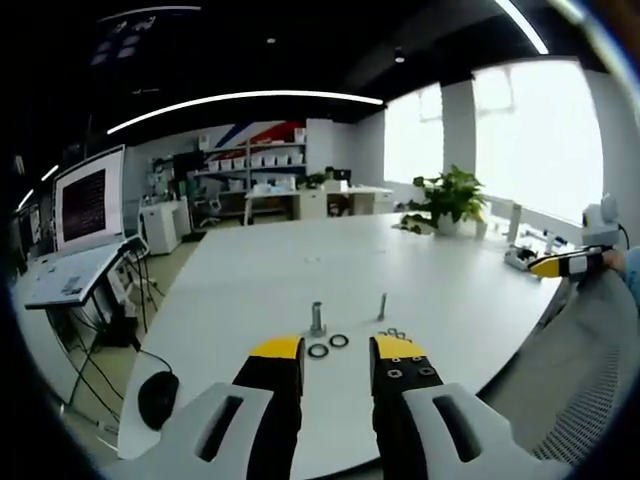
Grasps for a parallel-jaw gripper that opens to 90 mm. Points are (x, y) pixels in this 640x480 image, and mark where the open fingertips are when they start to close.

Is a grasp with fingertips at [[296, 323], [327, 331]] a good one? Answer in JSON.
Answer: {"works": false, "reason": "misses"}

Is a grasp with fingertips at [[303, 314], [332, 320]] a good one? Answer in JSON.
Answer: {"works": true}

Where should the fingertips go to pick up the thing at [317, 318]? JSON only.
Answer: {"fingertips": [[304, 320], [330, 316]]}

